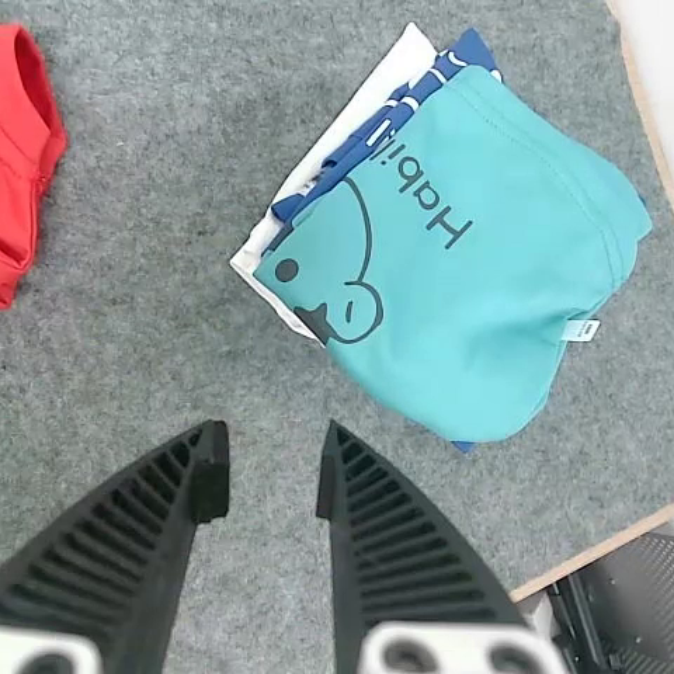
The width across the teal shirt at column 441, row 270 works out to 13.0 cm.
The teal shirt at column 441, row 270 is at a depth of 29.7 cm.
